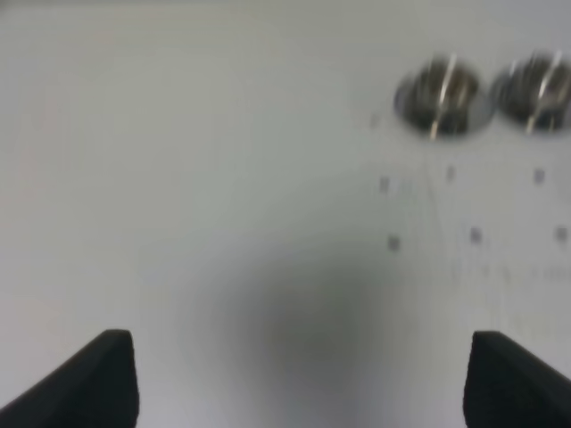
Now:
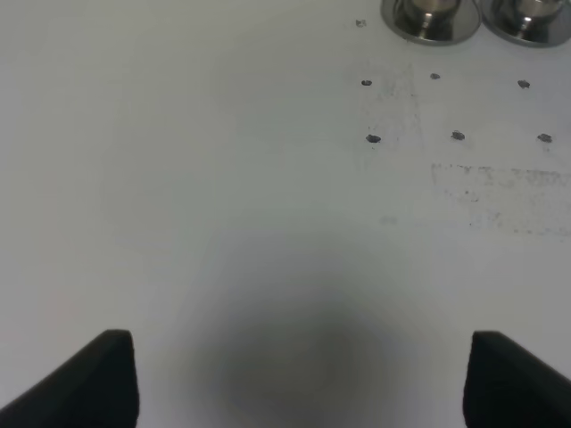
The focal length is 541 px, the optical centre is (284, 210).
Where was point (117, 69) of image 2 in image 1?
[141, 166]
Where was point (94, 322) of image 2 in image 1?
out of view
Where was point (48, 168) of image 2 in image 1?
[86, 285]
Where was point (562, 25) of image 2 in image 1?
out of view
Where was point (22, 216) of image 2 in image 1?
[67, 339]
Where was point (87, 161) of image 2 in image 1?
[122, 274]
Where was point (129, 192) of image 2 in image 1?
[164, 306]
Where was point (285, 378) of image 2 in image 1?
out of view
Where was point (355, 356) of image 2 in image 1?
out of view
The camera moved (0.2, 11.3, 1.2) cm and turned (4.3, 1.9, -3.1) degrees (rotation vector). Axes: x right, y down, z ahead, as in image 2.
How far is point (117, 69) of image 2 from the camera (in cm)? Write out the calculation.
Same point in image 1: (141, 166)
Lens distortion: small
Corrected for the turn = (141, 166) rotated by (-4.3, -1.9, 3.1) degrees = (124, 198)
Parallax in y = 198 - 69 = 129 px
Pixels from centre = 198 - 210 = -12 px
Depth = (focal length * move down - pixels from centre * move ahead) / parallax = (541 * 11.3 - (-12) * 1.2) / 129 = (6113.3 - (-14.4)) / 129 = 6127.7 / 129 = 47.5 cm
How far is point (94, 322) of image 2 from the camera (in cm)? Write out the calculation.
Same point in image 1: out of view, so can't triangulate
Depth by eye: about 33.6 cm
